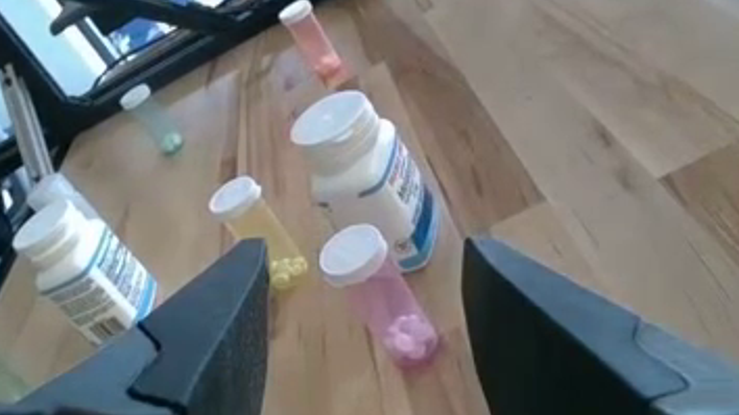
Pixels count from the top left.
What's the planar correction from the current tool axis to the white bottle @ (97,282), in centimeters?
13.0 cm left / 14.4 cm down

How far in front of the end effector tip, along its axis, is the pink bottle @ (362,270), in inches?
4.9 in

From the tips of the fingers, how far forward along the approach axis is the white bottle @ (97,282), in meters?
0.227 m

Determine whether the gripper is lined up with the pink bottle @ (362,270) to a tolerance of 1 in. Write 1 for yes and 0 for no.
0

